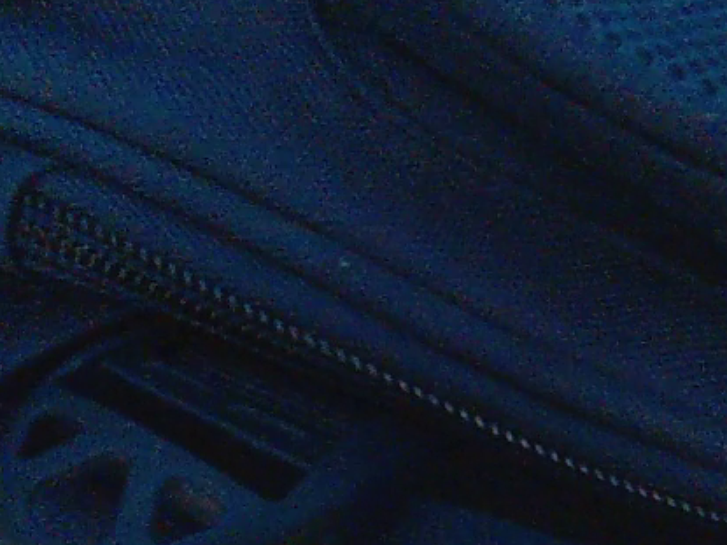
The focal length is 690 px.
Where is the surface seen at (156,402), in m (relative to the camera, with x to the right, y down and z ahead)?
(-0.020, 0.013, 0.069)

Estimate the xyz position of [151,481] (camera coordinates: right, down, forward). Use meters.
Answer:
(-0.020, 0.019, 0.064)

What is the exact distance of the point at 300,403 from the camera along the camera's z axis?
6.9 centimetres

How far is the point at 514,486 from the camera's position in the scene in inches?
2.68

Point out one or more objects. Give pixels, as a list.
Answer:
- zipper track (442,405)
- black plastic buckle (127,493)

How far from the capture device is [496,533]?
0.202 ft

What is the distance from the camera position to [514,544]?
0.198ft

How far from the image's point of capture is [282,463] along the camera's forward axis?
6.4 centimetres

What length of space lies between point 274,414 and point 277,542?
0.014m

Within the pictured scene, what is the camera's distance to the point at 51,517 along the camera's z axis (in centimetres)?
6.4

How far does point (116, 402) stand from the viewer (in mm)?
69

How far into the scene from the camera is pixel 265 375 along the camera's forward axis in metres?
0.072
